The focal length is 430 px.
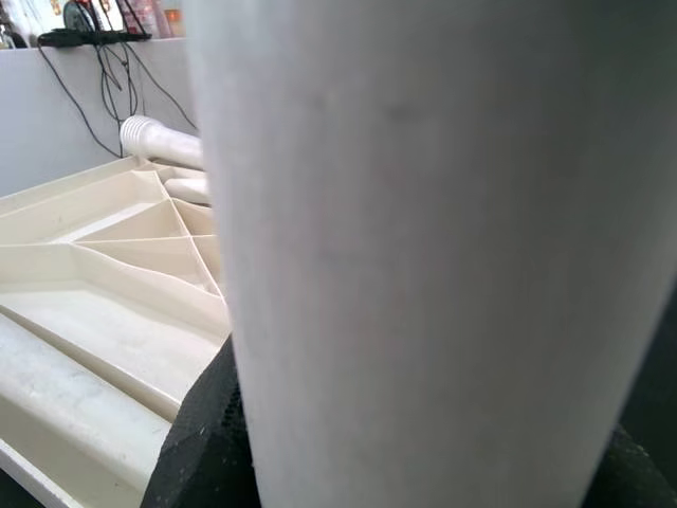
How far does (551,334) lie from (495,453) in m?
0.019

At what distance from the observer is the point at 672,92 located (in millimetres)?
41

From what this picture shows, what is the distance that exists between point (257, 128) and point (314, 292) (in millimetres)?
19

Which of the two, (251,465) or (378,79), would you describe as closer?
(378,79)

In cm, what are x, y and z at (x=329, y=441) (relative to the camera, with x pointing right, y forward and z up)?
(-0.1, 5.7, -2.6)

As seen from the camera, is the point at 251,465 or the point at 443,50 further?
the point at 251,465

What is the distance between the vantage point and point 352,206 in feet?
0.145

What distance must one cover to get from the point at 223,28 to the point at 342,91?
1.3 centimetres

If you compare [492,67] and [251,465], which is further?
[251,465]

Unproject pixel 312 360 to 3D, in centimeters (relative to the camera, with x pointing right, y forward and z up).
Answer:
(-0.3, 5.3, -1.4)

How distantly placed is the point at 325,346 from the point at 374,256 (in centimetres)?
1.3

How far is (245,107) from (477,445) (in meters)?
0.051

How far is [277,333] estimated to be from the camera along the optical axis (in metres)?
0.053

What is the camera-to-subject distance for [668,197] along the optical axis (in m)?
0.047

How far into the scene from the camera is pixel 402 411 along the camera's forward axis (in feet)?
0.178

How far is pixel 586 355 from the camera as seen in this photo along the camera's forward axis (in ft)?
0.178

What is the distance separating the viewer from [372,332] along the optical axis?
50 millimetres

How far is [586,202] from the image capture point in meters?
0.045

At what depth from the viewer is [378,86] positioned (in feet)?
0.130

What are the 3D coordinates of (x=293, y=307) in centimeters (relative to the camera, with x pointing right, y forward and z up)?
(-0.5, 5.1, -0.7)
